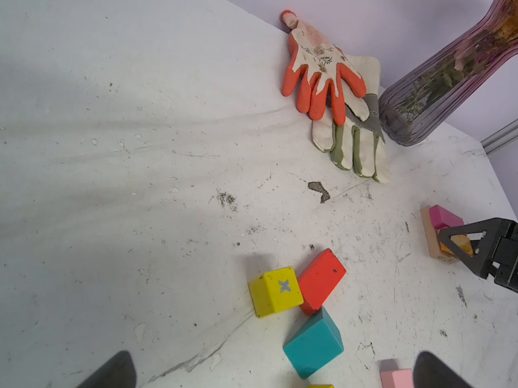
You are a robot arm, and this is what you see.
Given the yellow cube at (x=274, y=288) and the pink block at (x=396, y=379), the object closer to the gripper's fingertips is the yellow cube.
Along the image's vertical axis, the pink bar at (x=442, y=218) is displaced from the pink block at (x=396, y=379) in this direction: up.
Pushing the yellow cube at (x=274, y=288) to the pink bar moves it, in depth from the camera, farther
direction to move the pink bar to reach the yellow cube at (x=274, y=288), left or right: left
